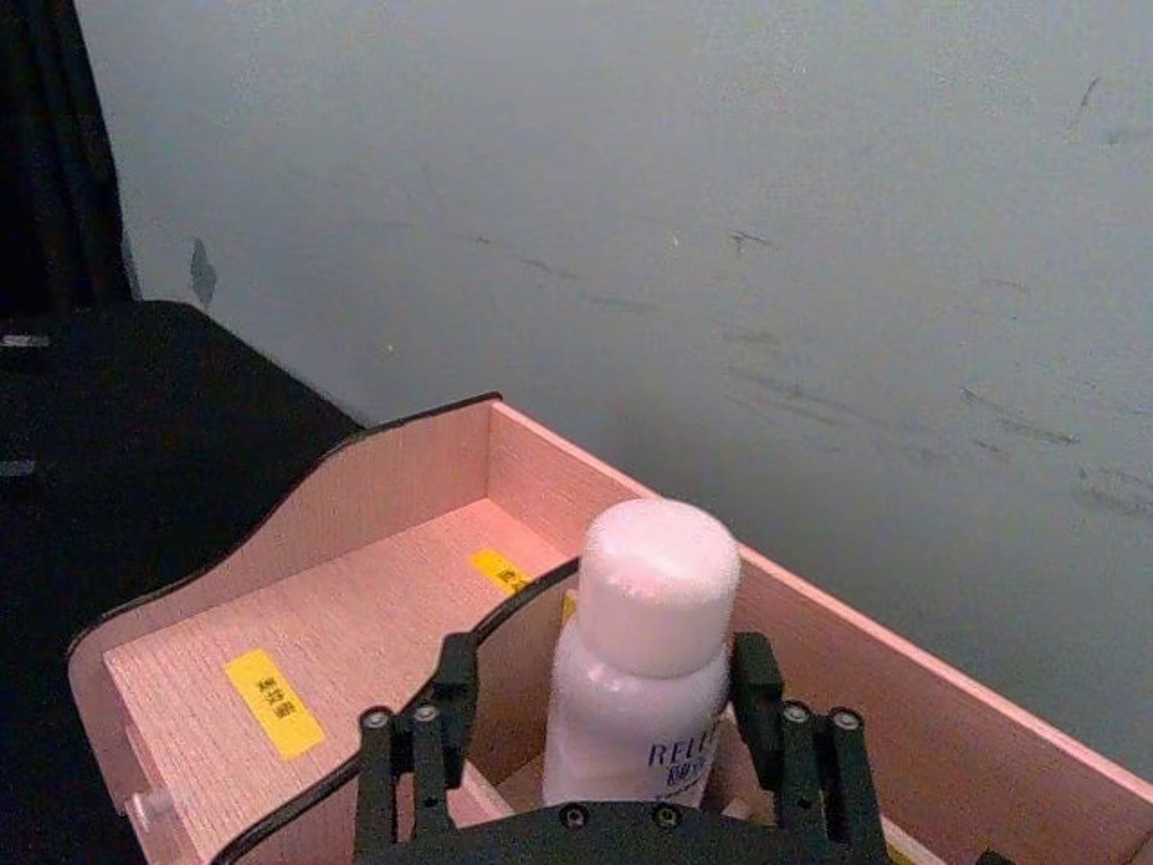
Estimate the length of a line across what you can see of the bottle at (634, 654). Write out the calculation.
Actual size ≈ 4.0 cm
Endpoints: (557, 647), (727, 664)
Size in pixels = √((727 − 557)² + (664 − 647)²) = 171 px
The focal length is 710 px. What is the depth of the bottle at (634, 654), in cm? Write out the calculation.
Depth = focal length × actual size / size in pixels = 710 × 4.0 / 171 = 16.6 cm
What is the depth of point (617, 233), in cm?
35.1
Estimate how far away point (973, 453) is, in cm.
26.8
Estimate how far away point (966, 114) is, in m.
0.234
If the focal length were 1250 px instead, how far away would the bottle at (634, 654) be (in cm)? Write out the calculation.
Depth = focal length × actual size / size in pixels = 1250 × 4.0 / 171 = 29.2 cm
